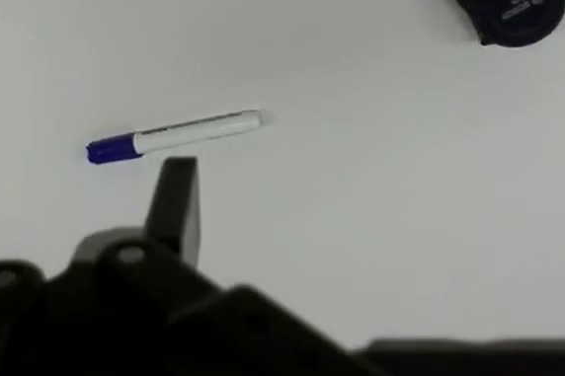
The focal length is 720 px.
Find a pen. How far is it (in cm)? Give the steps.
Position in the image: (120, 147)
Edge pixels: (87, 154), (261, 120)
Span in the image = sqrt((261 - 87)**2 + (154 - 120)**2) = 177 px
Physical span ~ 13.4 cm
Distance = focal length * physical span / span in the image = 720 * 13.4 / 177 = 54.5 cm
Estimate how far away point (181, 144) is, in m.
0.554
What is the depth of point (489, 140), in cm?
54.9
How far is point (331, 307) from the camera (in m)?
0.630
